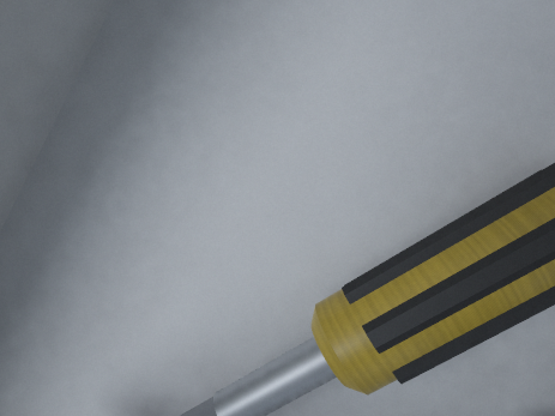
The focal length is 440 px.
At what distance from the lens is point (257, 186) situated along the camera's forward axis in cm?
9.8

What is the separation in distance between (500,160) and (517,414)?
6.3 cm

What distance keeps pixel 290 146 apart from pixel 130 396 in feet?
0.248

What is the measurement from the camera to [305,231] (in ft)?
0.330

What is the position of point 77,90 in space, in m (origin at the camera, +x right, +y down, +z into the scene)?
(-0.043, -0.026, 0.094)

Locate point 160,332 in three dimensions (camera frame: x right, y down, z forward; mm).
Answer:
(-29, 31, 106)

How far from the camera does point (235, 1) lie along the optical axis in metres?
0.090

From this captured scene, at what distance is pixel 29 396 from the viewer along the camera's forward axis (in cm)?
11.0

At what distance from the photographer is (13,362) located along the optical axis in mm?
108

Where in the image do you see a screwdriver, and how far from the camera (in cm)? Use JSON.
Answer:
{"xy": [444, 294], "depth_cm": 8.1}

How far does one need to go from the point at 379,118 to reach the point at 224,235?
0.042 m

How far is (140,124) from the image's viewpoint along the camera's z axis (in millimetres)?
95

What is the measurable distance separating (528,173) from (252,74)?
0.062 metres

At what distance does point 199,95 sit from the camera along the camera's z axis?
9.4 centimetres

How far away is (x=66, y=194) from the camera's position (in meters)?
0.099

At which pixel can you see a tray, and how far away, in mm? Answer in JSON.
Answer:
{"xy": [210, 202], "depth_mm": 99}
